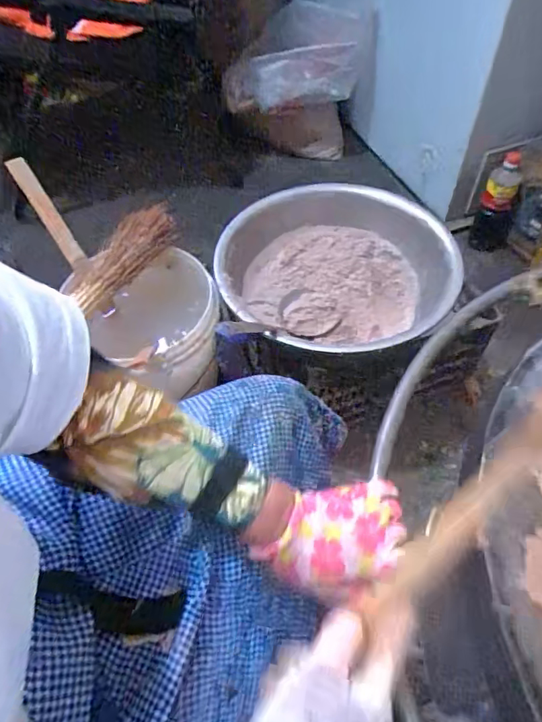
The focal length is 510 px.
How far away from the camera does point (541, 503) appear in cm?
44.2

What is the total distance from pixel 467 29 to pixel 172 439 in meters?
1.379

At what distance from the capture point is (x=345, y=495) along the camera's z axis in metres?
0.457

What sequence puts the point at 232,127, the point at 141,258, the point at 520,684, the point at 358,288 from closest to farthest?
the point at 520,684, the point at 141,258, the point at 358,288, the point at 232,127

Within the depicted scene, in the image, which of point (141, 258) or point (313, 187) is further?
point (313, 187)

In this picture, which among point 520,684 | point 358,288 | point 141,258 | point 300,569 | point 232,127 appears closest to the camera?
point 520,684

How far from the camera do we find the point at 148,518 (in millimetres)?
427

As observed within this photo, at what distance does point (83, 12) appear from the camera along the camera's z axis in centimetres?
133.3

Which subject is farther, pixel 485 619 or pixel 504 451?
pixel 504 451

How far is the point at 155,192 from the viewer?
1878 millimetres

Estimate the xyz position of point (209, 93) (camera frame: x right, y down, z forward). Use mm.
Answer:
(-199, -865, 1653)

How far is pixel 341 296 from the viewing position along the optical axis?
0.941m

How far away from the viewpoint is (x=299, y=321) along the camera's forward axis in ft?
2.904

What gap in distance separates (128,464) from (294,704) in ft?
0.650

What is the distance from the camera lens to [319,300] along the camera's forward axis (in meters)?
0.927

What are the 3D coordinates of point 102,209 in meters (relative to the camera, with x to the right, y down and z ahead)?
(-0.595, -0.535, 1.804)

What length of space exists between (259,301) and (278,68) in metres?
0.990

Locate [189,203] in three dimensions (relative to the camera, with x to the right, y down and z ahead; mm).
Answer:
(-298, -581, 1881)

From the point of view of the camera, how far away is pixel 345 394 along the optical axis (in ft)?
3.276

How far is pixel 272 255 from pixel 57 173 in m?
1.135

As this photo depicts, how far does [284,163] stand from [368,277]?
99.0cm

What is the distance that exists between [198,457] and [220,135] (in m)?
1.584

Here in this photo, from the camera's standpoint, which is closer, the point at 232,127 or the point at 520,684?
the point at 520,684
